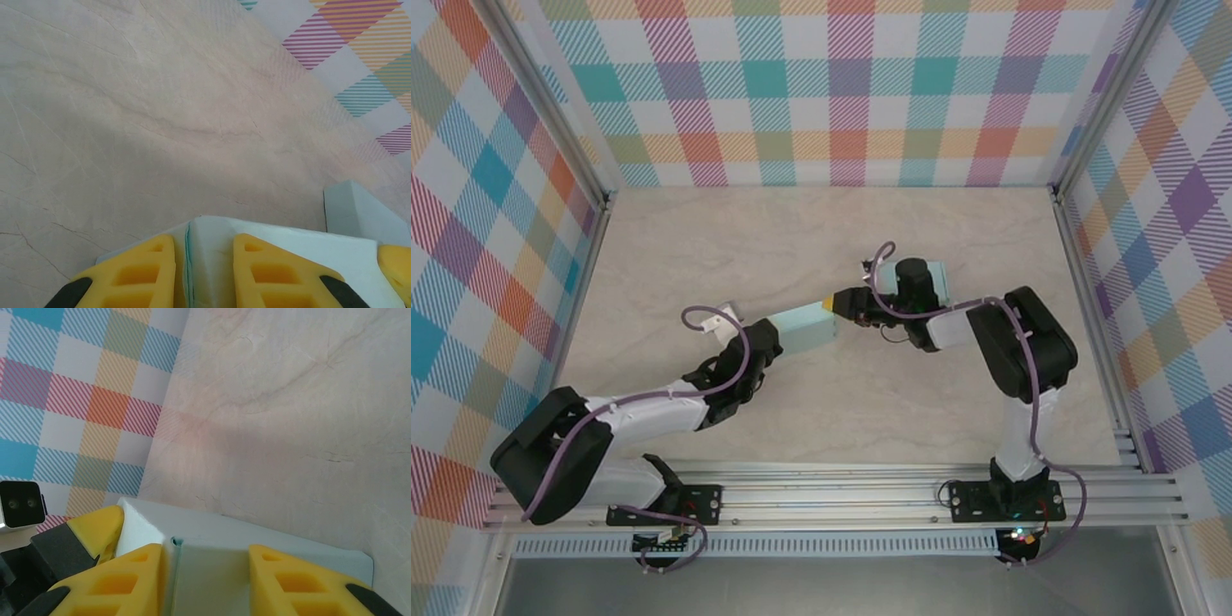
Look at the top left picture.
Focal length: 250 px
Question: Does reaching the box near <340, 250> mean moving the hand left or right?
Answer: right

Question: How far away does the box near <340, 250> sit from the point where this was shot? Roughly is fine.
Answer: 130 mm

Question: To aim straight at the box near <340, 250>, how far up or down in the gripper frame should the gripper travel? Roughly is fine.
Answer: down: 30 mm

